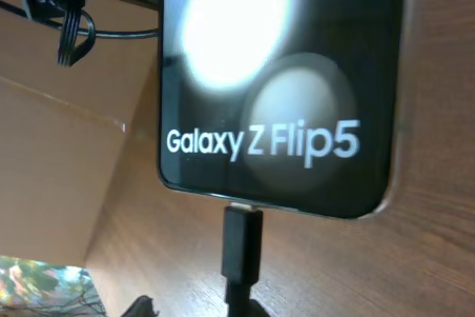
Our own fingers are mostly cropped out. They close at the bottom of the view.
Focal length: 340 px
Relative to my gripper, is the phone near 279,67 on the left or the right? right
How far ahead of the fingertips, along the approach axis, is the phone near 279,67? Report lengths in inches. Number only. 0.2
